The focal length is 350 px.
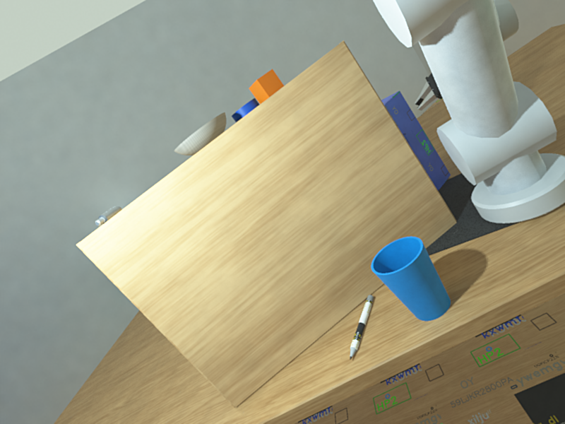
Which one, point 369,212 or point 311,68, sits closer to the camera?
point 311,68

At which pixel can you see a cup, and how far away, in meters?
(412,278), 0.434 meters

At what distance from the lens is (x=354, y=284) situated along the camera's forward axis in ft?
1.92

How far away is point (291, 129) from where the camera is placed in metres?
0.53

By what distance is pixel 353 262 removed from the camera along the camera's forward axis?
0.58 m

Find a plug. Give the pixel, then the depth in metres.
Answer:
(108, 215), 0.549 metres

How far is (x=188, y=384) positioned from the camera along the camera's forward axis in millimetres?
742

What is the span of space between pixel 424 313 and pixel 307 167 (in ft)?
0.86

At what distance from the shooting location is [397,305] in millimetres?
530

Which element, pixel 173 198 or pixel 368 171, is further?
pixel 368 171

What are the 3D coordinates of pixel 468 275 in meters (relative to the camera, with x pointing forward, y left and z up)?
(0.488, -0.258, -0.089)

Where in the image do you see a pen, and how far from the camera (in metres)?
(361,326), 0.530 metres

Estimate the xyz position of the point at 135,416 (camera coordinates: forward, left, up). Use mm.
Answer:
(774, 322, -449)

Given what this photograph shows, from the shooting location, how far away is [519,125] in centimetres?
46.4

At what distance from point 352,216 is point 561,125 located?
447mm

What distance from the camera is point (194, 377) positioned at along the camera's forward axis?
75.0 cm

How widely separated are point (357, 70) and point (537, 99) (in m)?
0.24

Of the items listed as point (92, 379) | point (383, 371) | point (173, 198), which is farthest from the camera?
point (92, 379)

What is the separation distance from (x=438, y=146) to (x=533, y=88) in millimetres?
249

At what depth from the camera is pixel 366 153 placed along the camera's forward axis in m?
0.56
